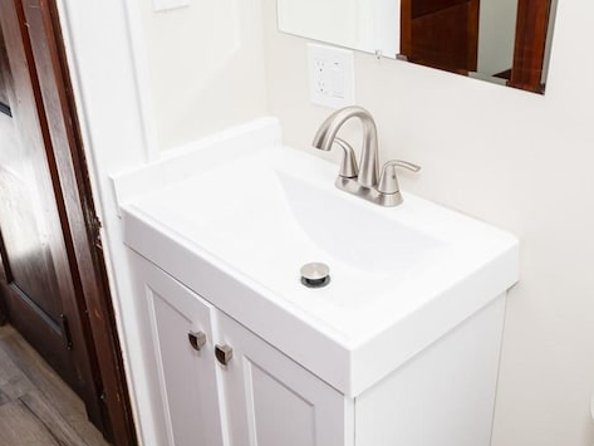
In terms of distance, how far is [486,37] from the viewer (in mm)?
1128

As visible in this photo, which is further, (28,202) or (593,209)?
(28,202)

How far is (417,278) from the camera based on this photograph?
43.8 inches

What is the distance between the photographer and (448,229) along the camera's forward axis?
124 cm

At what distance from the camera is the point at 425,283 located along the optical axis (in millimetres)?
1098

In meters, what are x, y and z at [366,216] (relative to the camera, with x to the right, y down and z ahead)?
(0.13, -0.01, 1.32)

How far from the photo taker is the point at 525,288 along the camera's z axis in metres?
1.23

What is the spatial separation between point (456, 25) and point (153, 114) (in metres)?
0.59

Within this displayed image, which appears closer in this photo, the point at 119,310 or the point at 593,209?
the point at 593,209

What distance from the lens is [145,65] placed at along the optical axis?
4.34ft

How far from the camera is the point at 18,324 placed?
2.44 meters

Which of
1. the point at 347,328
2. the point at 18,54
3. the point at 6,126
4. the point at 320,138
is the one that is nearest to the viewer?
the point at 347,328

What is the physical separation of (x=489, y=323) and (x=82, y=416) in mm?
1351

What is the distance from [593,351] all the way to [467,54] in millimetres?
529

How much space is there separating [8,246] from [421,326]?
5.14 feet

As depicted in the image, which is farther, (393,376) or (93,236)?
(93,236)

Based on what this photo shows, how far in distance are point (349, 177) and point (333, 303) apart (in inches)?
12.2

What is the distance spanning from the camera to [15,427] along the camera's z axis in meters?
2.09

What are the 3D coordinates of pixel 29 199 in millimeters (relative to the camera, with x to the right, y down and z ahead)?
(-679, -61, 1845)

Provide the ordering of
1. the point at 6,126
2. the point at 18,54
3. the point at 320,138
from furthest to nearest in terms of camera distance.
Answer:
the point at 6,126 → the point at 18,54 → the point at 320,138

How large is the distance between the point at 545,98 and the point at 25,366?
1.88 metres

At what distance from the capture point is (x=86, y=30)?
48.3 inches

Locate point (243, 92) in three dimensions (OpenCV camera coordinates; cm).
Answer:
(-11, -28, 153)
